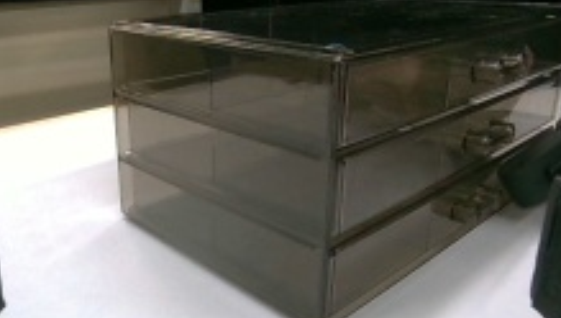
How far back from the lens is point (257, 229)? Reply in plain English.
Answer:
Along the camera's viewing axis, point (257, 229) is 219 millimeters out.
How far back from the lens is point (454, 137)? Reply in plain English.
Answer:
Along the camera's viewing axis, point (454, 137) is 250 millimeters out.
How far back from the lens is point (113, 247)? Reply in plain English.
Answer:
Along the camera's viewing axis, point (113, 247) is 255 millimeters out.
How far back from the lens is point (106, 137)? Reply in plain English.
Answer:
Along the camera's viewing axis, point (106, 137) is 402 millimeters out.
